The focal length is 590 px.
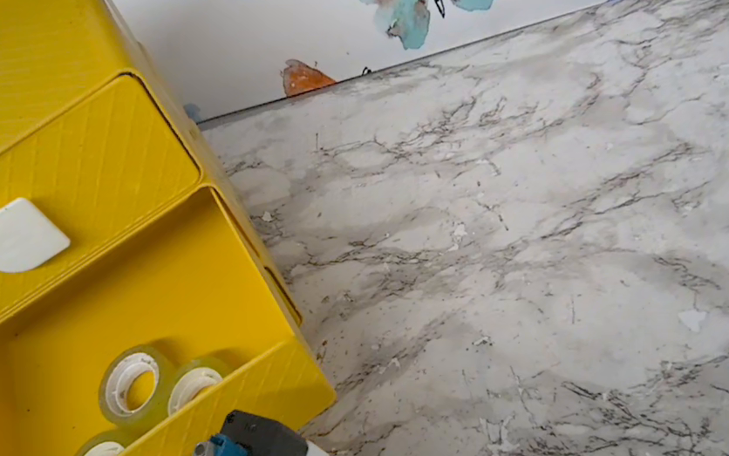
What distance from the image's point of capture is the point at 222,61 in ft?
2.065

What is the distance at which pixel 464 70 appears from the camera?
0.564 metres

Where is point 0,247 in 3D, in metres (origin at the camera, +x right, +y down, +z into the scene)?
(-0.179, 0.010, 0.284)

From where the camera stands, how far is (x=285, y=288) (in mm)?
463

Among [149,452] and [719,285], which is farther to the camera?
[719,285]

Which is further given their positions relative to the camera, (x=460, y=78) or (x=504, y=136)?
(x=460, y=78)

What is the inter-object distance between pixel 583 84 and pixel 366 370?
0.956ft

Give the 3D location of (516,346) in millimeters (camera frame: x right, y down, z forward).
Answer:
(99, 73, 381)

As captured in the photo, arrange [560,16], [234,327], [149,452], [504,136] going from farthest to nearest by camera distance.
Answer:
1. [560,16]
2. [504,136]
3. [234,327]
4. [149,452]

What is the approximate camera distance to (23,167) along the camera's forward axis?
0.278 m

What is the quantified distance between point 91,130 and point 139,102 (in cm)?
2.6

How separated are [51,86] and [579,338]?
1.084 feet

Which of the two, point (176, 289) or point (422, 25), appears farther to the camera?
point (422, 25)

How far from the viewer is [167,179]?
31.8 centimetres

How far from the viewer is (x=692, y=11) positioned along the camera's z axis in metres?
0.515

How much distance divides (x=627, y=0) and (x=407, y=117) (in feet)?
0.720

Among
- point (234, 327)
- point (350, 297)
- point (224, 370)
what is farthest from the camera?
point (350, 297)

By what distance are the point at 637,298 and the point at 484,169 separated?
0.514 feet

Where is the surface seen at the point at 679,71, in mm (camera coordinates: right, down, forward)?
(250, -114, 480)

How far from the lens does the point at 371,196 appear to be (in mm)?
504

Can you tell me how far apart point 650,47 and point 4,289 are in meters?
0.504

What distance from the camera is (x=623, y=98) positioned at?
48.0cm

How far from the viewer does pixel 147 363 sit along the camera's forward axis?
34.9 cm
